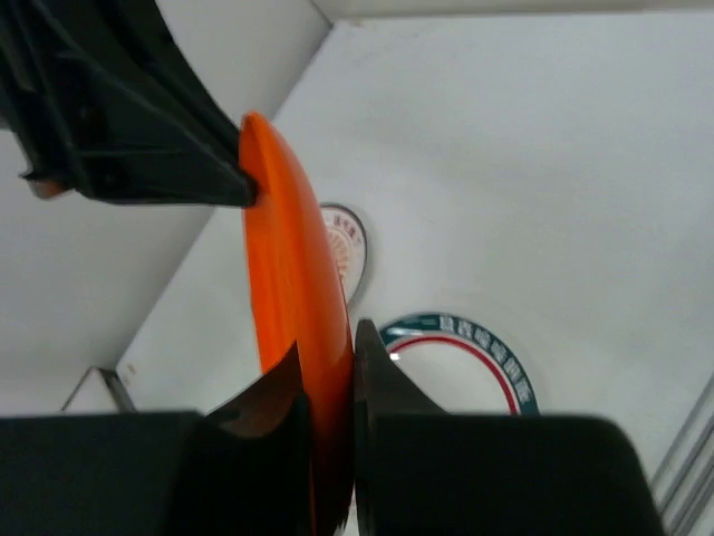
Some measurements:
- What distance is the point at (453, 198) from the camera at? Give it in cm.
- 46.3 centimetres
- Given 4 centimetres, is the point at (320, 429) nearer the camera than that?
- no
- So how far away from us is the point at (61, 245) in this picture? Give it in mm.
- 647 millimetres
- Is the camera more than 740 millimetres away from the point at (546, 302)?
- no
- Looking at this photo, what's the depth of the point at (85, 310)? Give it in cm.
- 70.6 centimetres
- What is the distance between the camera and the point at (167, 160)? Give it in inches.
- 7.5 inches
